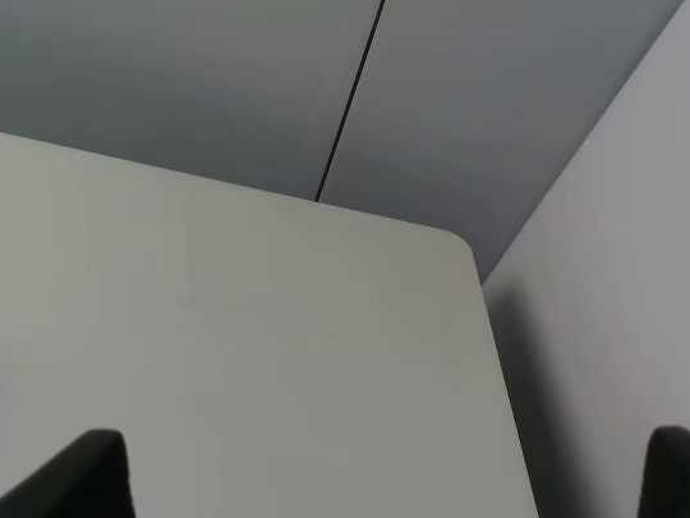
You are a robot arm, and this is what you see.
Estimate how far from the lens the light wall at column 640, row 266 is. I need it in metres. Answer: 0.712 metres
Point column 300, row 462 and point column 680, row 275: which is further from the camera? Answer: Point column 680, row 275
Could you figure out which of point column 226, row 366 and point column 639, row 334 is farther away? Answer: Point column 639, row 334
